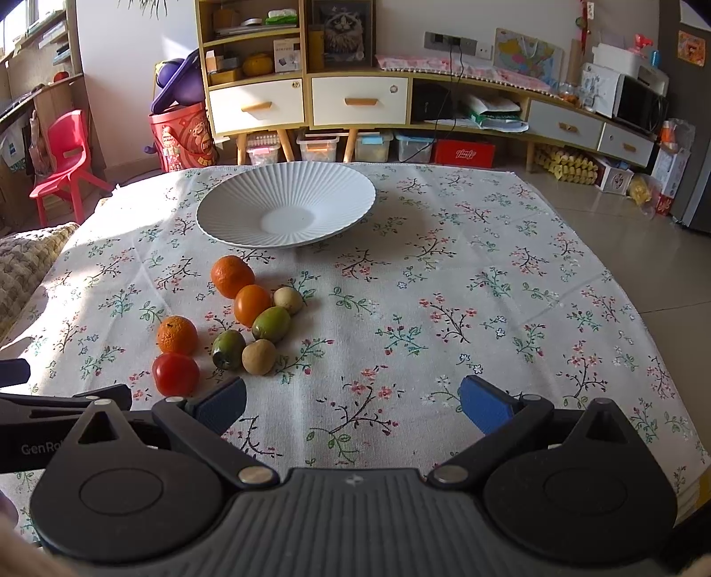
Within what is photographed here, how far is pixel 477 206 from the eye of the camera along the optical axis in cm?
44.3

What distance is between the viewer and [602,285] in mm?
321

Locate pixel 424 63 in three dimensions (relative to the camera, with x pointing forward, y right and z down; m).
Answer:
(1.038, 0.281, -0.943)

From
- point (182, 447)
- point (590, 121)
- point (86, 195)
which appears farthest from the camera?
point (86, 195)

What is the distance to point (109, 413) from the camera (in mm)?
66

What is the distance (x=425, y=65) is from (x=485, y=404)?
136.1cm

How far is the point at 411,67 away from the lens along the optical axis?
1.029 meters

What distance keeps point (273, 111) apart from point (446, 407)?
1222 millimetres

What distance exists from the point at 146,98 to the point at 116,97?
7.44 inches

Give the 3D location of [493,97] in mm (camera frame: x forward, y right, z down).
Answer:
(1161, 618, -904)

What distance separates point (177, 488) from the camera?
4.7 centimetres

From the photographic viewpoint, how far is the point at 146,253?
1.167 ft

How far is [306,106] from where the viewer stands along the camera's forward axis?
1076 mm

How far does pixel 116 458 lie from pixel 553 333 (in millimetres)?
326

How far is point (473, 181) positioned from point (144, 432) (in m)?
0.564

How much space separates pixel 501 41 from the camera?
1071mm

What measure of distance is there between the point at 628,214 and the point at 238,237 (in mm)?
1810

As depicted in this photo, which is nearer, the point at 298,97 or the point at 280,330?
the point at 280,330

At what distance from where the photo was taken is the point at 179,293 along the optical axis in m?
0.306

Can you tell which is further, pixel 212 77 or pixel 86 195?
pixel 86 195

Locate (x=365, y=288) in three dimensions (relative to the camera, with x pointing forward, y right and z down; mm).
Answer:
(313, 12, -12)

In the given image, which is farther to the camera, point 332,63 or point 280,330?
point 332,63

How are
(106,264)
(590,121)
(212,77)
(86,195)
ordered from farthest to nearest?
(86,195), (590,121), (212,77), (106,264)
